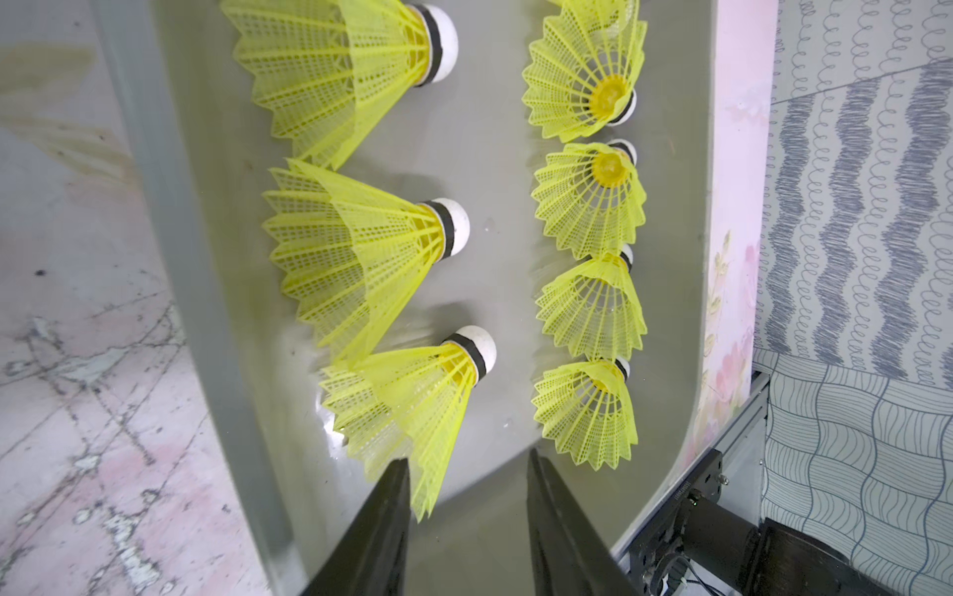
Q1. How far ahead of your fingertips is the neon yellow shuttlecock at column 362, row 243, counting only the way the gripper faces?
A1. Ignoring sideways offset, the neon yellow shuttlecock at column 362, row 243 is ahead of the fingertips along the gripper's axis by 2.9 centimeters.

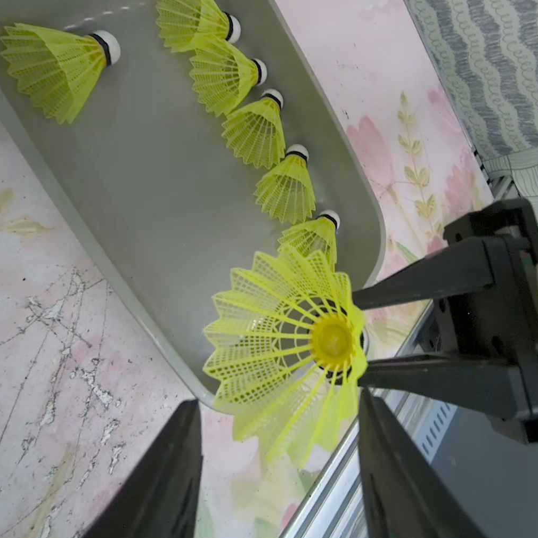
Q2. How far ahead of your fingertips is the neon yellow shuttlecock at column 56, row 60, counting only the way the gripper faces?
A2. Ignoring sideways offset, the neon yellow shuttlecock at column 56, row 60 is ahead of the fingertips along the gripper's axis by 19.8 centimeters.

